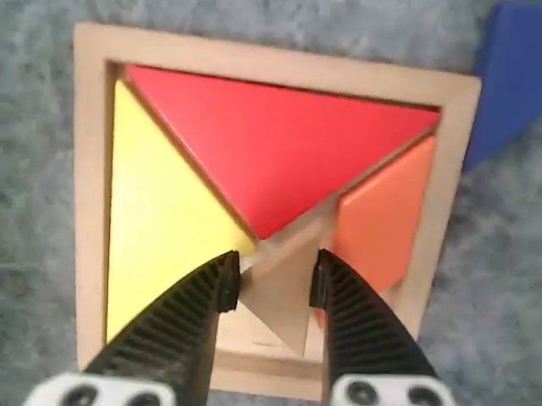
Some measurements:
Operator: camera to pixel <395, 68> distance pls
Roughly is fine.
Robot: About 0.11 meters.
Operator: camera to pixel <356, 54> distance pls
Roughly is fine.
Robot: About 0.12 meters.
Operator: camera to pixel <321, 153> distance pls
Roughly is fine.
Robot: About 0.12 meters.
